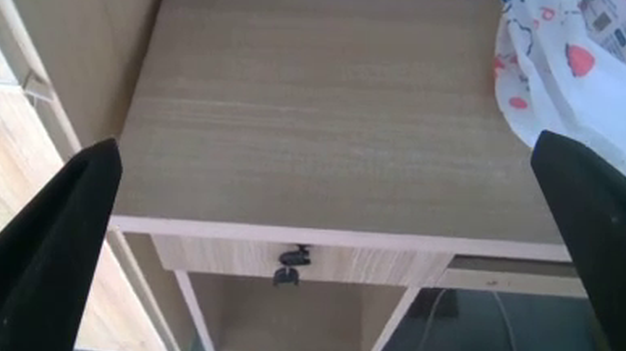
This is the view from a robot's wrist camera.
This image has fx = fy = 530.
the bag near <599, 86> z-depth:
437 millimeters.
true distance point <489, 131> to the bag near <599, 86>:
97 millimeters.
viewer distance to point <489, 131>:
505 millimeters.
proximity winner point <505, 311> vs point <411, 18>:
Point <411, 18>.
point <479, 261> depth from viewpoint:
538 millimeters.
